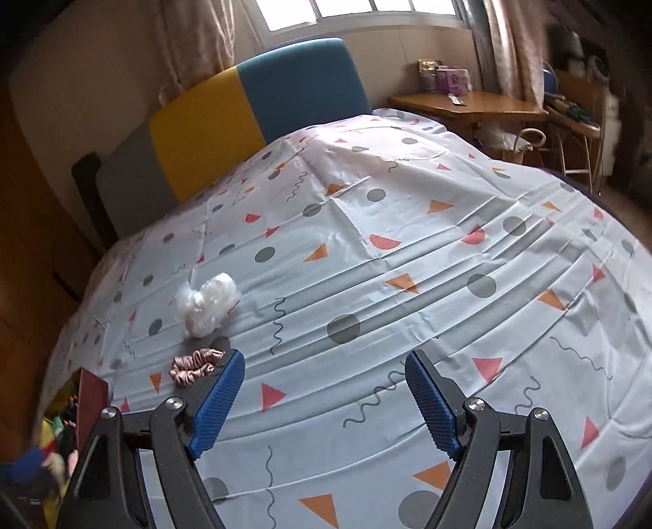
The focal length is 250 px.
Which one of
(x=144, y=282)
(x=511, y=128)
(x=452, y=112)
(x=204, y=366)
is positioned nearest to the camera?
(x=204, y=366)

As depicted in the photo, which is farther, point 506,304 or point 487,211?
point 487,211

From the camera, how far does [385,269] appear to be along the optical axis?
0.837 feet

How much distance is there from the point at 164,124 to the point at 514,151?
1.221 metres

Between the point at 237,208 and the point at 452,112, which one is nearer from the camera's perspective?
the point at 237,208

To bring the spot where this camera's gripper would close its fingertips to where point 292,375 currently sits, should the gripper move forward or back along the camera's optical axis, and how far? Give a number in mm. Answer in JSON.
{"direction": "forward", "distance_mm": 79}

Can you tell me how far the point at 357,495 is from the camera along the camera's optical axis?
0.127 meters

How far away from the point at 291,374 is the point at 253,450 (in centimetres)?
7.8

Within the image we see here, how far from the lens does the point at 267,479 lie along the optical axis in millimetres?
149

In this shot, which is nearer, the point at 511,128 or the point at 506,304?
the point at 506,304

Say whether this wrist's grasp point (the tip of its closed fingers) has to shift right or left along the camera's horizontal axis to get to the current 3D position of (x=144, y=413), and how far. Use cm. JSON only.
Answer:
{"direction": "left", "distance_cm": 6.5}

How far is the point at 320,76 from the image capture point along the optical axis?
0.597 m

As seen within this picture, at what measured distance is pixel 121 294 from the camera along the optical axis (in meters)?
0.412

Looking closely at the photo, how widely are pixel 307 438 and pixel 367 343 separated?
0.094 m

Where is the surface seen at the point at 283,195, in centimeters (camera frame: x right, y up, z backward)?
(-7.2, 15.7, -42.0)

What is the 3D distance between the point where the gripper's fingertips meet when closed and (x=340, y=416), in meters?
0.080

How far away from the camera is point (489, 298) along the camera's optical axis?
0.643 feet

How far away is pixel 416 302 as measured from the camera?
0.220m

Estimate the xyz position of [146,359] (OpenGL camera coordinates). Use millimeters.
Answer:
(-242, -103, -266)

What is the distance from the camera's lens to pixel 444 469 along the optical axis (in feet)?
0.401

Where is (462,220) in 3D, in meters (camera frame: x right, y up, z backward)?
(0.167, 0.077, -0.264)

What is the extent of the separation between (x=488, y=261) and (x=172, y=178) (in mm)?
931

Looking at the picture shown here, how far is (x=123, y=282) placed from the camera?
43.9 cm

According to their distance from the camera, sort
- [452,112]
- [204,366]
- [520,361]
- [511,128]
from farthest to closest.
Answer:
[511,128] → [452,112] → [204,366] → [520,361]

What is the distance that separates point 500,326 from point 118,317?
0.582 metres

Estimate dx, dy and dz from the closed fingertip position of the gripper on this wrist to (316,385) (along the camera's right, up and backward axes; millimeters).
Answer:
(-8, -48, -67)

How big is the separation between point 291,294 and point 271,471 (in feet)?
0.592
